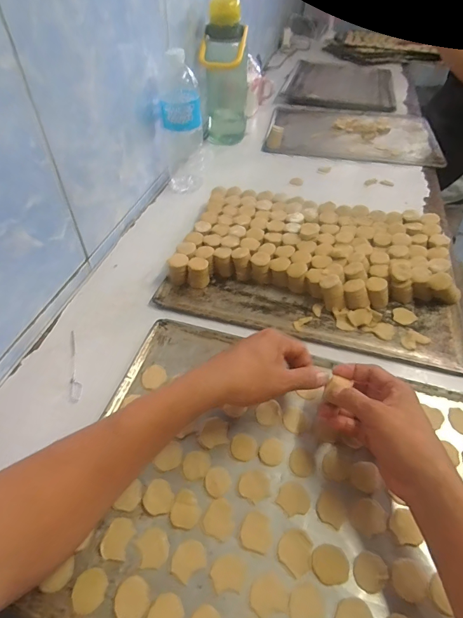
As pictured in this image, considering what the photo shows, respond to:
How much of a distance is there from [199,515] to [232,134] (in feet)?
2.981

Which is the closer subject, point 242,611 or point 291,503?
point 242,611

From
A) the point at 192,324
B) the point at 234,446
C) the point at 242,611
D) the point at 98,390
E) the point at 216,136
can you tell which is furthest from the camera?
the point at 216,136

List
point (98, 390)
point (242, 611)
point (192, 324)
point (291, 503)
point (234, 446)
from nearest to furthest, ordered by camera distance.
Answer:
point (242, 611) < point (291, 503) < point (234, 446) < point (98, 390) < point (192, 324)

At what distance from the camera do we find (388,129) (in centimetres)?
100.9

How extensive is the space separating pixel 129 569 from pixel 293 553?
0.150m

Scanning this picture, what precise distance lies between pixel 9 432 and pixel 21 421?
1.6 cm

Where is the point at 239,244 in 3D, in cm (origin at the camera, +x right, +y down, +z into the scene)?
(1.3, -11.0, 59.5)

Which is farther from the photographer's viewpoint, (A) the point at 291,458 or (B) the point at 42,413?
(B) the point at 42,413

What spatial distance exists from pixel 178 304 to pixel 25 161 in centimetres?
26.5

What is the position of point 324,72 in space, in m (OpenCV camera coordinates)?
(0.319, -0.812, 1.189)

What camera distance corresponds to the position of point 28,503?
0.899ft

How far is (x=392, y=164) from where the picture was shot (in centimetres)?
87.8

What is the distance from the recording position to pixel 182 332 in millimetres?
506

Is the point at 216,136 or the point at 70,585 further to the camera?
the point at 216,136

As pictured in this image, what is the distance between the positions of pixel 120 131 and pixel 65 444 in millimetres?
515

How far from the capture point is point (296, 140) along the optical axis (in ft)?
3.085

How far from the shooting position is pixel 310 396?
1.441 feet

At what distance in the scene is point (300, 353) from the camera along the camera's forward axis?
40.2 centimetres

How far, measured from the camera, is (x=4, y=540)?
0.261m

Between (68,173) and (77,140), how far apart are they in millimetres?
51

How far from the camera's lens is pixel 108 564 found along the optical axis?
0.331 meters

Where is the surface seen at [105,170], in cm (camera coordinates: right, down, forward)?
(-20.8, -22.9, 58.2)
